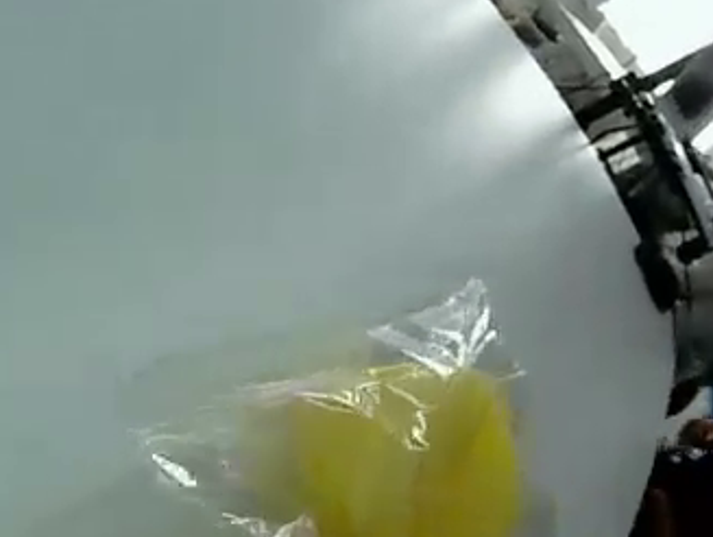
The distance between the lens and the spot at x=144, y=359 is 0.119 metres.
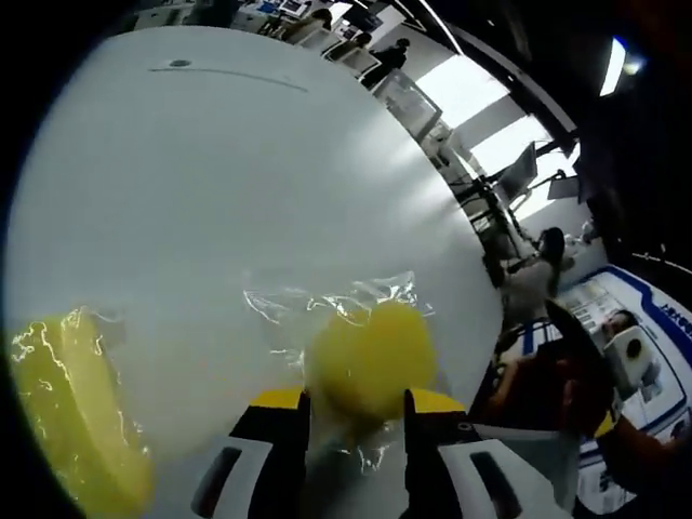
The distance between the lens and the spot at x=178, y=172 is 0.108 metres.
